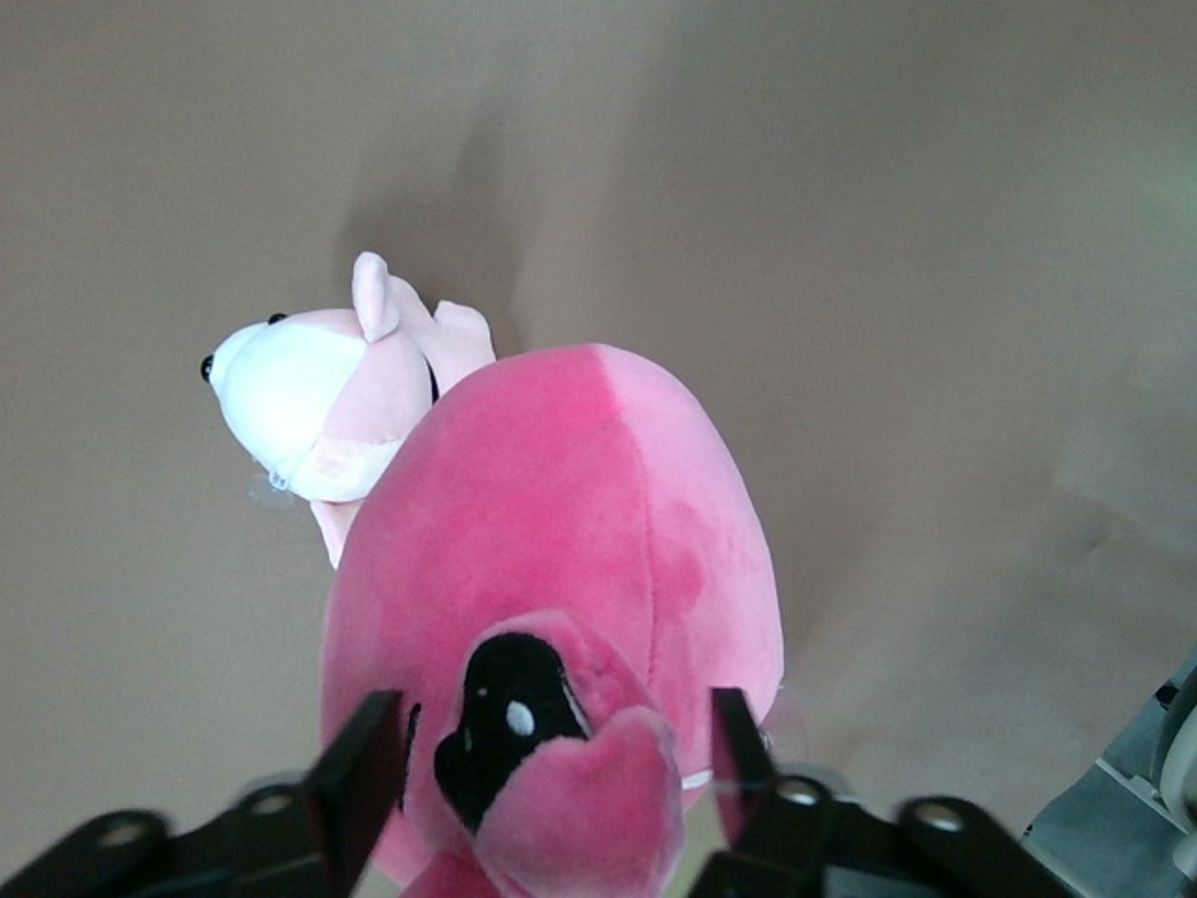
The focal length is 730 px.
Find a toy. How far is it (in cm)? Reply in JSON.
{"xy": [554, 575], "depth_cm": 15.7}
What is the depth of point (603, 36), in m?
0.451
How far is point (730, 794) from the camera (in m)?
0.129
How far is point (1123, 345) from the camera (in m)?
0.553
